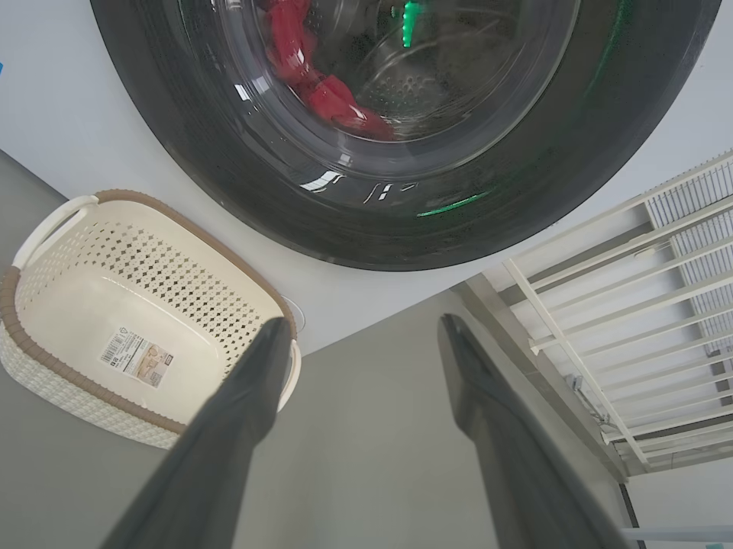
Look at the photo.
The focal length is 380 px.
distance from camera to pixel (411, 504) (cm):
72.8
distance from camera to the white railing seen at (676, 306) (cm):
159.2
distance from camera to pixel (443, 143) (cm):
38.9
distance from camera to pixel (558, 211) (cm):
35.3
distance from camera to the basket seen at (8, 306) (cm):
27.8
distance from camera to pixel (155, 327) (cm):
49.3
